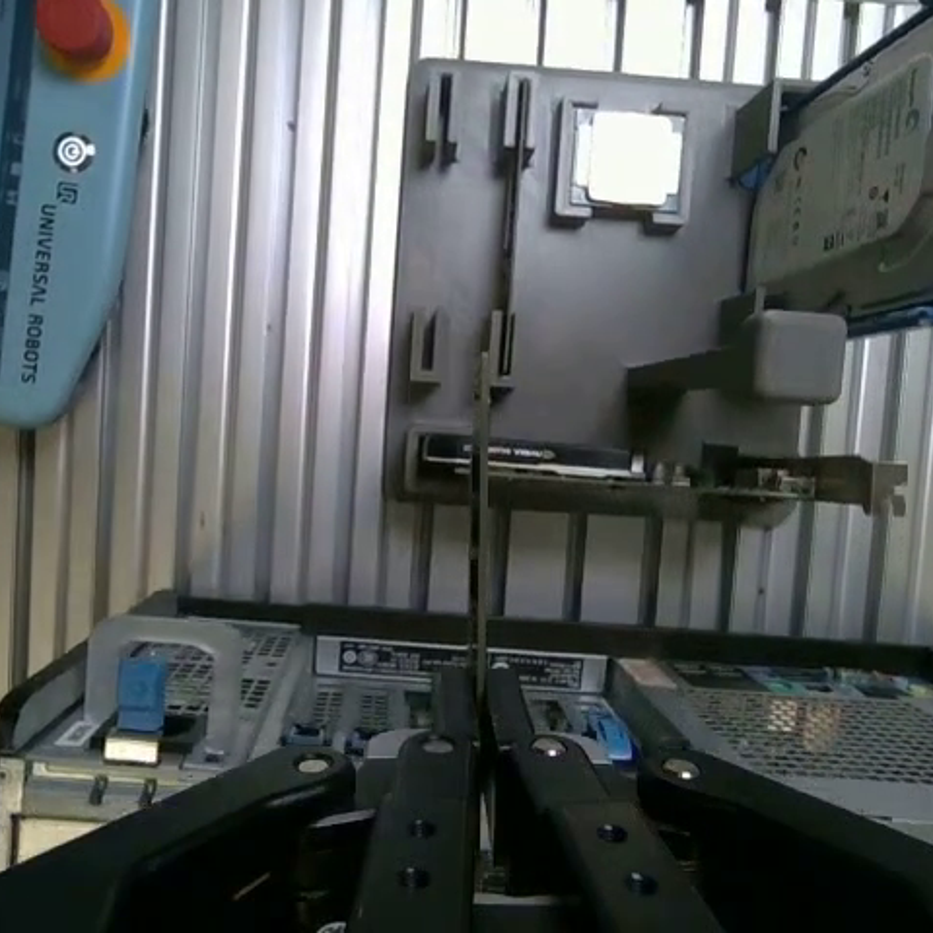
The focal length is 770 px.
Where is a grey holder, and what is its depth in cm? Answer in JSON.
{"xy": [218, 640], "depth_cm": 25.1}
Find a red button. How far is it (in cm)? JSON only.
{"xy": [88, 34], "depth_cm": 31.2}
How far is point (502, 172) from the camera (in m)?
0.372
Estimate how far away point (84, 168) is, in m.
0.333
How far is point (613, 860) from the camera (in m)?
0.078
